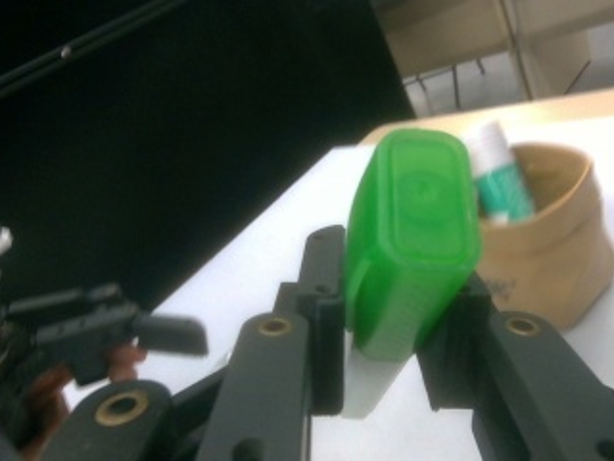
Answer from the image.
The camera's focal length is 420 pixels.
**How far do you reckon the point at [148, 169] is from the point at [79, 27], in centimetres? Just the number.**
34.7

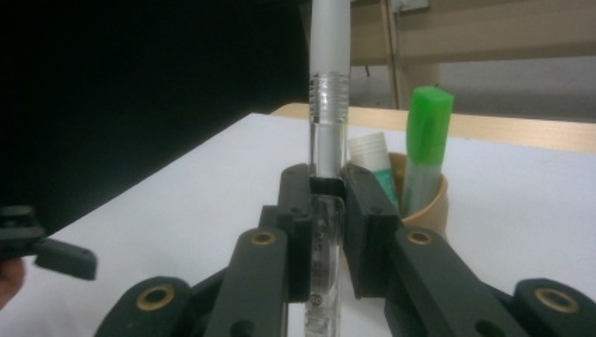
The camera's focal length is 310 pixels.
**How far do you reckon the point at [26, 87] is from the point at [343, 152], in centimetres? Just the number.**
89.5

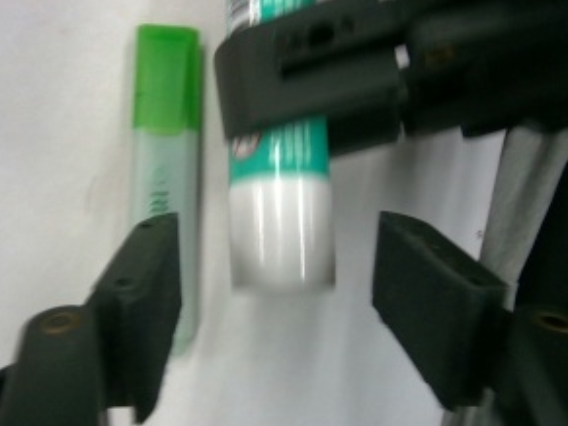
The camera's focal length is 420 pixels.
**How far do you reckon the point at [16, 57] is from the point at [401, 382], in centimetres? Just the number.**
19.7

